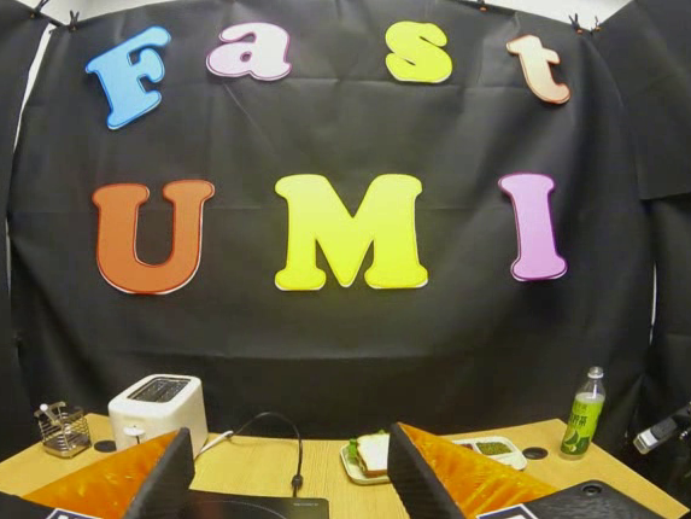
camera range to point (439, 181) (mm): 929
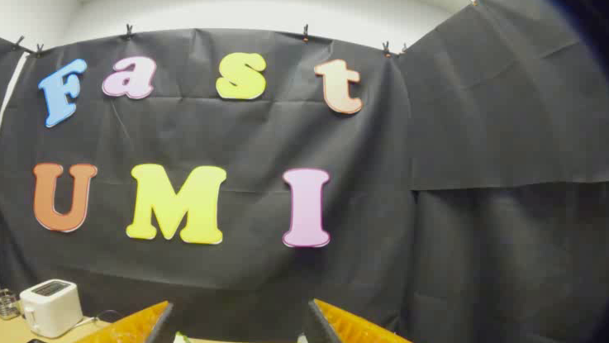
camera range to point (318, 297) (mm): 888
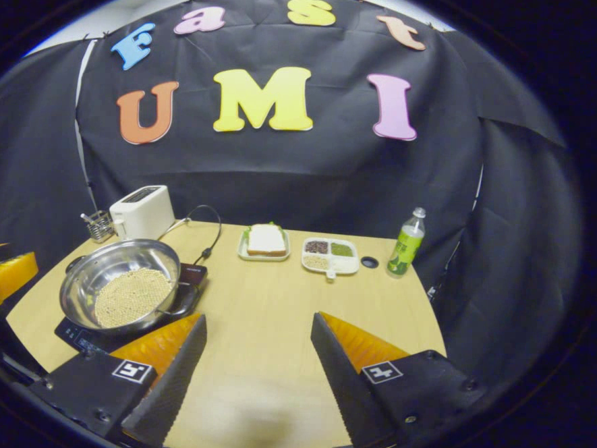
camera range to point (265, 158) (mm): 761
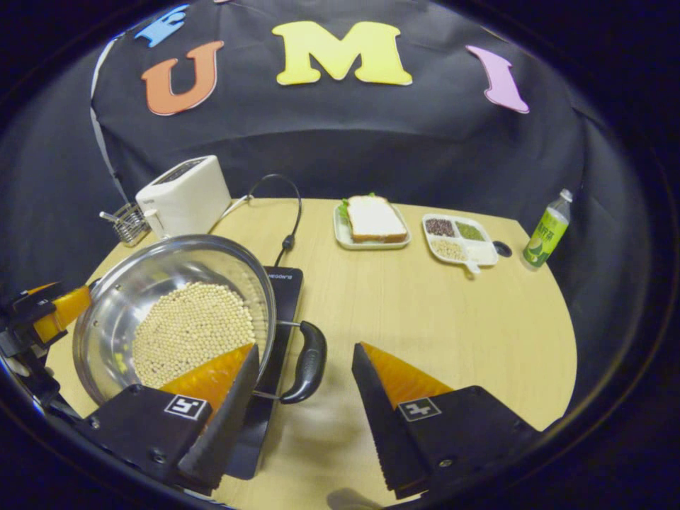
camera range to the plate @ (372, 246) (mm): 427
